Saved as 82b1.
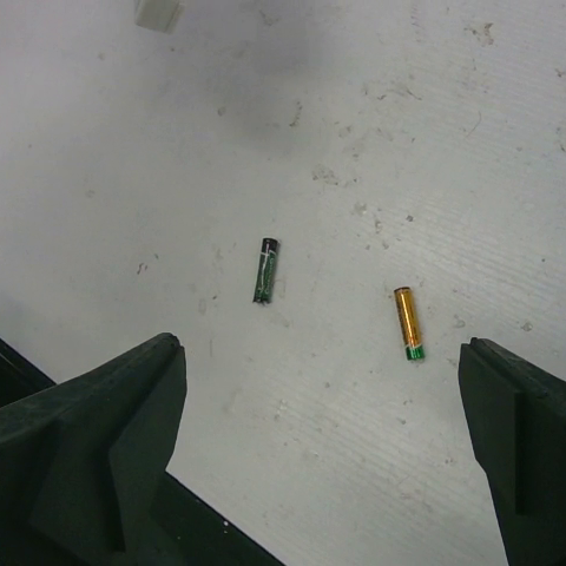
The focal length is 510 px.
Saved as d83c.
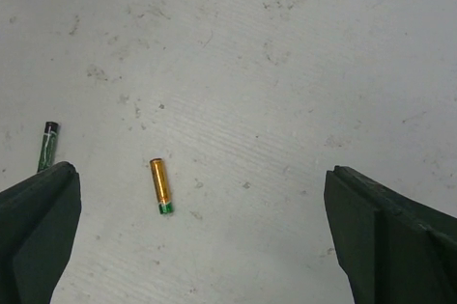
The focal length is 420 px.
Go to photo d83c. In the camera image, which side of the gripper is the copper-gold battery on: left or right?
left
